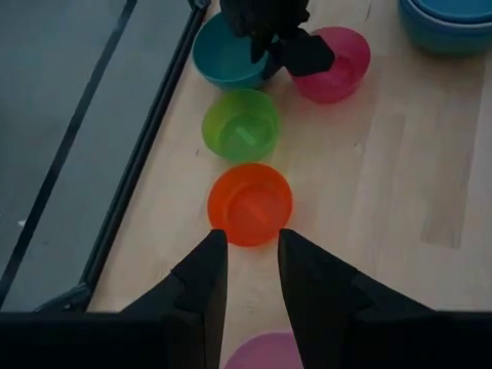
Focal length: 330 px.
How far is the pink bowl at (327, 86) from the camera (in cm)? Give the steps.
True span ≈ 12.0 cm
Edge pixels: (316, 101), (350, 30)
Span in pixels = sqrt((350 - 316)^2 + (101 - 30)^2) = 79 px
Distance = focal length * true span / span in pixels = 330 * 12.0 / 79 = 50.1 cm
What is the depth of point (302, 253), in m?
0.086
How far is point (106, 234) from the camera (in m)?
0.529
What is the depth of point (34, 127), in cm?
174.8
